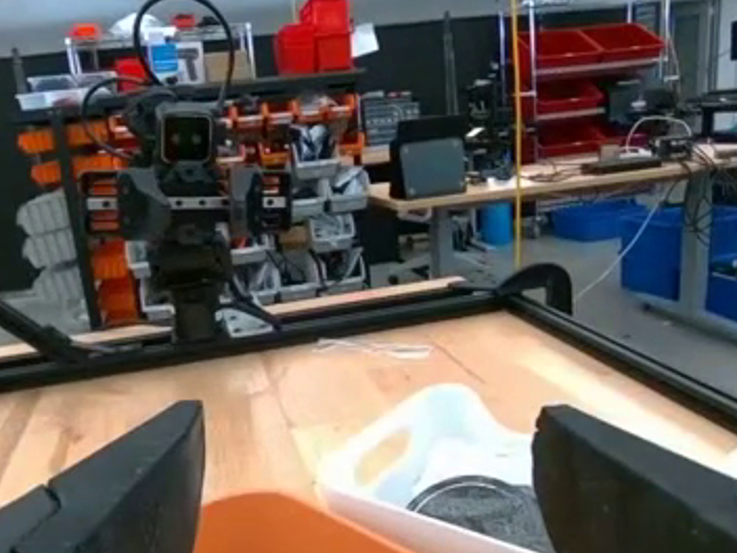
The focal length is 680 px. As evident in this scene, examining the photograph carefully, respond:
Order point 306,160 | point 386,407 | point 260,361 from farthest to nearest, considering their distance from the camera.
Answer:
point 306,160
point 260,361
point 386,407

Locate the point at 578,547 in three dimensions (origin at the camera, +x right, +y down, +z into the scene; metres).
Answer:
(0.028, 0.036, 0.091)

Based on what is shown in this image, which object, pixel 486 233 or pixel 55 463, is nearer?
pixel 55 463

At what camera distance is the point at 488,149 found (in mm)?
2832

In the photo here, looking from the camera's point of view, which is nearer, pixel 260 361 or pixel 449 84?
pixel 260 361

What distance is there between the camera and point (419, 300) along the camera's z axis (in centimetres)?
84.4

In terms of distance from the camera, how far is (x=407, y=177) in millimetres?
2264

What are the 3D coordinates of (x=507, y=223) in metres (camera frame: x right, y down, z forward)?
(0.831, -0.319, 4.224)

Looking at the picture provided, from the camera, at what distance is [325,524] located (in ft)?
0.997

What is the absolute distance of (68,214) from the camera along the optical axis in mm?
2443

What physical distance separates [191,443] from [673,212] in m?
3.491

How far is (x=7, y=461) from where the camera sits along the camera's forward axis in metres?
0.523

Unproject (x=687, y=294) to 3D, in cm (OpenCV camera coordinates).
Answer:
(137.9, 8.2, 308.3)

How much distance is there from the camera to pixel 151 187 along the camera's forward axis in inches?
21.69

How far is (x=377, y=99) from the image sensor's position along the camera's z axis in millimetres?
4265

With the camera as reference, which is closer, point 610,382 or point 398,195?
point 610,382

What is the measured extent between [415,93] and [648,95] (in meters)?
1.435

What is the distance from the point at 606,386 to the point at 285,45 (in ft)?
6.610

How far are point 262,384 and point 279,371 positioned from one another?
3.7 centimetres

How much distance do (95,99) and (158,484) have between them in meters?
2.513

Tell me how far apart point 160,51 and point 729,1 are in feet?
15.600

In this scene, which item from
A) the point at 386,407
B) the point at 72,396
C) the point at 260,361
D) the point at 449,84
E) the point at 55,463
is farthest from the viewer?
the point at 449,84

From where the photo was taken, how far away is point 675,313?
10.346 ft
